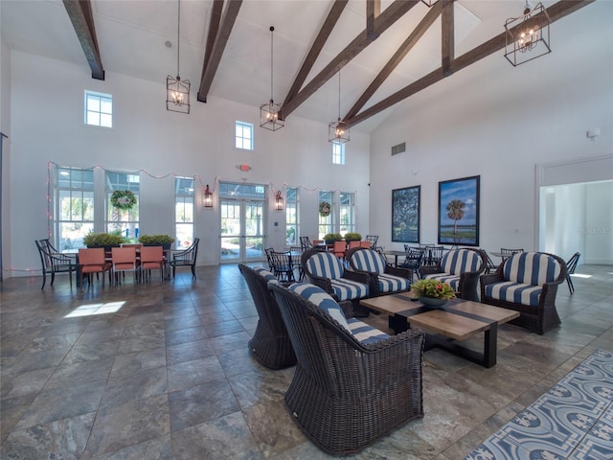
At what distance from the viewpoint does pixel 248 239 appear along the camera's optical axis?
9.21 metres

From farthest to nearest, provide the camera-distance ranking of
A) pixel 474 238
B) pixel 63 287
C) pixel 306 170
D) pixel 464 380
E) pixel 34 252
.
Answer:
pixel 306 170 > pixel 474 238 > pixel 34 252 > pixel 63 287 > pixel 464 380

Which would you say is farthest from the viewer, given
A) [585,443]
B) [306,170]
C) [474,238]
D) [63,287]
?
[306,170]

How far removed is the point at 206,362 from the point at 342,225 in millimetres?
8893

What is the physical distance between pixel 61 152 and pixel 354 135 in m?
9.44

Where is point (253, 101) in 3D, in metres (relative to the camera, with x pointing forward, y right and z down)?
(8.71, -1.73, -4.19)

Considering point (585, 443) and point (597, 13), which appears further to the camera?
point (597, 13)

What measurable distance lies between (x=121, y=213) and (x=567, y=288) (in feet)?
34.7

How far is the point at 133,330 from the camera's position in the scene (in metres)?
3.22

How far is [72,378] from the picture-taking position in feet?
7.27

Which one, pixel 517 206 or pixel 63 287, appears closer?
pixel 63 287

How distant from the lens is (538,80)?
6.65 meters

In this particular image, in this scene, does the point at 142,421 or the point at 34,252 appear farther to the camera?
the point at 34,252

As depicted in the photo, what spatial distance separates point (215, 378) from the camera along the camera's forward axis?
2.23 m

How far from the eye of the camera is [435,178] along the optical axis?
29.2 ft

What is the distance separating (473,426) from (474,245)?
732 centimetres

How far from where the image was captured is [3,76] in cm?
585

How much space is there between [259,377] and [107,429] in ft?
3.36

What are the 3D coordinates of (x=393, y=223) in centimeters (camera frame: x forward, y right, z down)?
(1041, 337, -24)

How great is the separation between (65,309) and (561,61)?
36.4 feet

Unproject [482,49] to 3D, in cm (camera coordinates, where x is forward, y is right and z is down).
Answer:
(588, 386, -396)

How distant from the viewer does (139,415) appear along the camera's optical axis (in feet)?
5.84

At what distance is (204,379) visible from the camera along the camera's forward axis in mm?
2217
